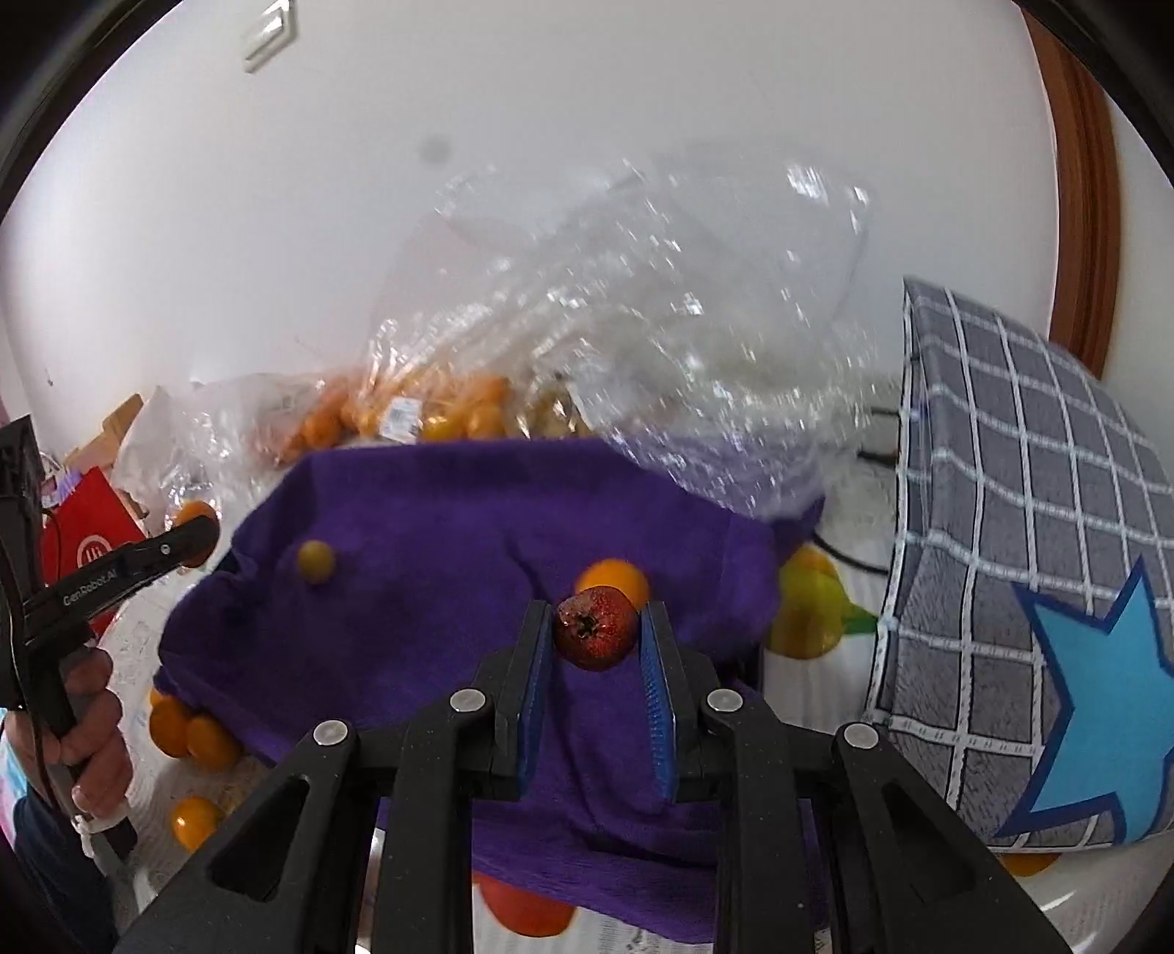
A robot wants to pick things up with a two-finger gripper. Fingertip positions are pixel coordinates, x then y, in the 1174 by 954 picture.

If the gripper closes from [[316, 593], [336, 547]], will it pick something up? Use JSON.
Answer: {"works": true}

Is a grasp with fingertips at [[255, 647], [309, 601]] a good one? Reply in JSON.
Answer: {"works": false, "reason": "misses"}

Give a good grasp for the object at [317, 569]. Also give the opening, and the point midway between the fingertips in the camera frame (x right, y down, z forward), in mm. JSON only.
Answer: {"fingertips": [[296, 591], [349, 545]], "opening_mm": 48, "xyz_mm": [-172, 43, 244]}

